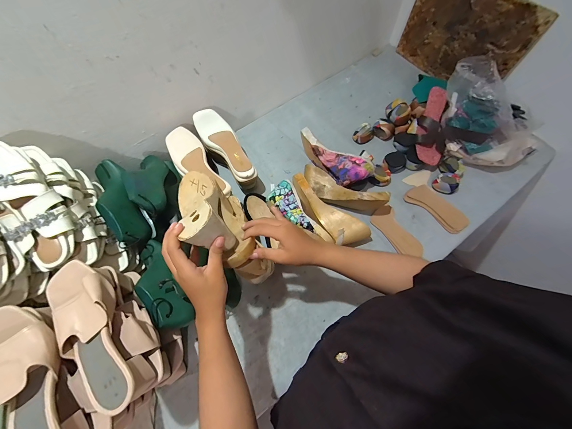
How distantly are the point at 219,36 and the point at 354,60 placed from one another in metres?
0.546

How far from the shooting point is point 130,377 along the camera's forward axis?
1.081ft

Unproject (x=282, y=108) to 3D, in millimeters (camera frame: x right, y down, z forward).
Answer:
(-11, -366, 836)

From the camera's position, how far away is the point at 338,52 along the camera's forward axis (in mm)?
860

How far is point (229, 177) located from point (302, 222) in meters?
0.298

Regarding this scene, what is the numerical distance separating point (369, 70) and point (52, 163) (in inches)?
38.31

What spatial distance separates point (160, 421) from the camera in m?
0.498

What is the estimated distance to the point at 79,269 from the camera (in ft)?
1.280

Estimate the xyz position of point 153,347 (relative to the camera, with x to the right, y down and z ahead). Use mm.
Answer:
(-215, 215, 391)

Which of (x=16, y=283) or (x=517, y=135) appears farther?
(x=517, y=135)

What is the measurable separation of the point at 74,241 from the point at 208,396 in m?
0.367

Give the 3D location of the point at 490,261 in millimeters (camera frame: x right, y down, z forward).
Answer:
(769, 176, 911)

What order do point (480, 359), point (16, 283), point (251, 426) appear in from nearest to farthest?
1. point (480, 359)
2. point (251, 426)
3. point (16, 283)

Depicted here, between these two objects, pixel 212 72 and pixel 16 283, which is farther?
pixel 212 72

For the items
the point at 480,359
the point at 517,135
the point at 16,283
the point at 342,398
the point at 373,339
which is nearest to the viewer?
the point at 480,359

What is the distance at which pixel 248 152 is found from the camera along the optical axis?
78.0 centimetres

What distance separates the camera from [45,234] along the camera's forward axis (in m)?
0.421

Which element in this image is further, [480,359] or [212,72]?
[212,72]

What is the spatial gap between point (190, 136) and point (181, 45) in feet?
0.679

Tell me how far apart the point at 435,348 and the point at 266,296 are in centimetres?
43.0

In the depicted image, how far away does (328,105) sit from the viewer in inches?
32.98

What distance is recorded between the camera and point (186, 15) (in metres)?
0.497

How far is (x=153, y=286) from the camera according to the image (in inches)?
18.61
